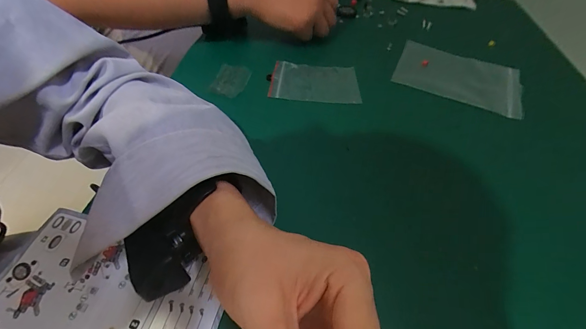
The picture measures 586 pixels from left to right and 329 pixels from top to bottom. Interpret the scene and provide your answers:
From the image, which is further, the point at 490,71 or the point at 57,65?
the point at 490,71

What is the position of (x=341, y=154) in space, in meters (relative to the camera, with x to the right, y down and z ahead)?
(0.061, -0.013, 0.360)

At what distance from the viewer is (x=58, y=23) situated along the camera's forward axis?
0.732 ft

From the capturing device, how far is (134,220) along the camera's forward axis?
177 millimetres

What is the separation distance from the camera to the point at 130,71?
25.9cm

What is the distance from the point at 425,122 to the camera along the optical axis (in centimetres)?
34.3

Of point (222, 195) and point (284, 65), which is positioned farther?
point (284, 65)

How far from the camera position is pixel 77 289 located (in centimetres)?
21.0

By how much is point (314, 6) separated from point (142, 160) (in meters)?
0.29

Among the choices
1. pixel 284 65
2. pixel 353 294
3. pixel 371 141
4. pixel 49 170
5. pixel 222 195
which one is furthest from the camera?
pixel 49 170

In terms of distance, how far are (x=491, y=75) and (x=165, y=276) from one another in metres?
0.47

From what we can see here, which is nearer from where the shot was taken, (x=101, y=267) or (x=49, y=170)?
(x=101, y=267)

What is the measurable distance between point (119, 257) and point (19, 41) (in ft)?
0.56

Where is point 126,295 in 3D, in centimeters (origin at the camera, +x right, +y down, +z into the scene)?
(-12.2, 9.6, 20.9)

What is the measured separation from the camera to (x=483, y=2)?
24.11 inches

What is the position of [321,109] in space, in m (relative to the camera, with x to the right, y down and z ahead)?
(0.036, -0.069, 0.354)

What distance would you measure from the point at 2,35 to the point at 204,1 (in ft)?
0.69

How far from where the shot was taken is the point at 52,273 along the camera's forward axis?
0.705 feet

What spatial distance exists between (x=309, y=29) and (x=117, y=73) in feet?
0.84

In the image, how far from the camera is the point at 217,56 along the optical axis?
442 mm

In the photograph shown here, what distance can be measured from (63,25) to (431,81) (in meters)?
0.41

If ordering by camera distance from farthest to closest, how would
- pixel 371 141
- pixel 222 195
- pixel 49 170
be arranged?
pixel 49 170, pixel 371 141, pixel 222 195

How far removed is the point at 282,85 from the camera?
1.189 ft
